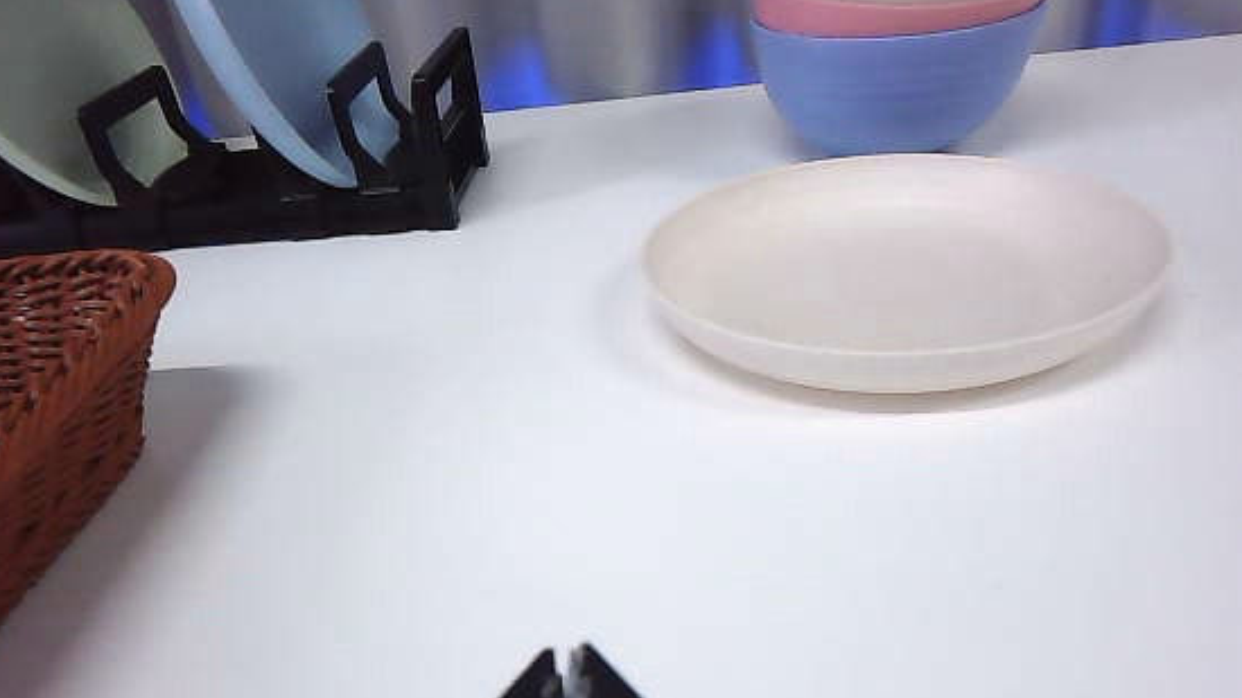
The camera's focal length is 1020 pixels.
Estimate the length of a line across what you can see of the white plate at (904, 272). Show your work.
Real size ≈ 19.3 cm
Edge pixels: (649, 274), (1166, 274)
Apparent size = 1166 - 649 = 517 px
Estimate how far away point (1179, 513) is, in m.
0.302
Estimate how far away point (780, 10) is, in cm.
52.4
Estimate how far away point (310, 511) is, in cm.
35.8
